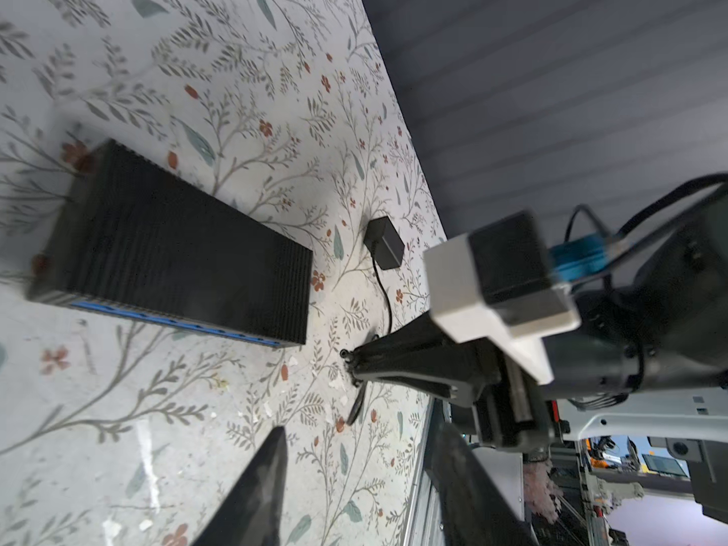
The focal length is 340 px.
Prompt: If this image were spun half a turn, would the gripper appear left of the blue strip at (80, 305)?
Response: yes

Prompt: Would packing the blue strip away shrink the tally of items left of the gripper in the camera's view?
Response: yes

